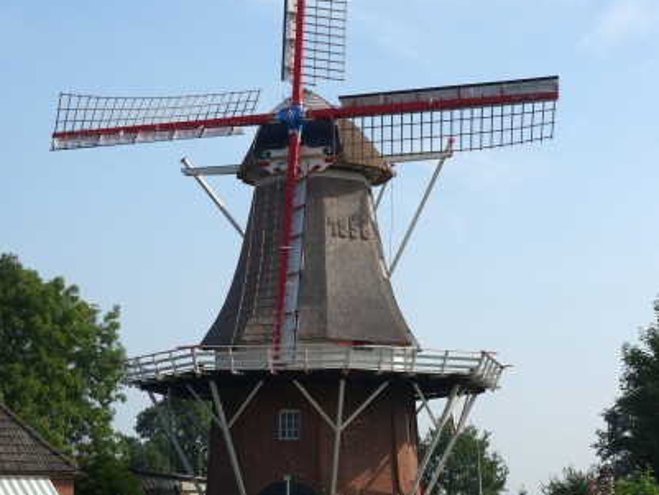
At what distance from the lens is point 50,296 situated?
47010 mm

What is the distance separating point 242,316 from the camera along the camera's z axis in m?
33.7

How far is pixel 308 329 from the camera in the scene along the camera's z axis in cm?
3296

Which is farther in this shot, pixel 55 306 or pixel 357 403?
pixel 55 306

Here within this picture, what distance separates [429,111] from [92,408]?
2019 cm

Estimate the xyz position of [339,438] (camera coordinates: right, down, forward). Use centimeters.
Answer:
(22, 446, 3179)

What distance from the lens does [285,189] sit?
3444cm

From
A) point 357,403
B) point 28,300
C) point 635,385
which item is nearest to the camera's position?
point 357,403

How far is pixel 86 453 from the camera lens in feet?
161

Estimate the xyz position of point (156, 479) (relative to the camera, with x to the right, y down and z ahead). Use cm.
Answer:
(-555, 747, 4331)

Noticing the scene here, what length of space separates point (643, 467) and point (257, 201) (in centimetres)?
1253

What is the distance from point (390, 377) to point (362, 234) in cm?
443

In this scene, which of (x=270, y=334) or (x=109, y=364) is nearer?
(x=270, y=334)

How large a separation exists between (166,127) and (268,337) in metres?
6.97

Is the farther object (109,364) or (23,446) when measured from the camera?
(109,364)

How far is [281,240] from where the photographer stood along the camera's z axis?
34.0 metres

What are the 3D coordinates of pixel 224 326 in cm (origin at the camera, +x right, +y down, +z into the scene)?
(-266, 200, 3418)

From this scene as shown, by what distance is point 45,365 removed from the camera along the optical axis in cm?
4660

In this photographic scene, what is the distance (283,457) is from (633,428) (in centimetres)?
1117

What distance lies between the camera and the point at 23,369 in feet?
152

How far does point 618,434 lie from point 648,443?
454cm

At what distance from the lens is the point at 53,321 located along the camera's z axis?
155 feet

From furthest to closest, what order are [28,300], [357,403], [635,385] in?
1. [28,300]
2. [635,385]
3. [357,403]
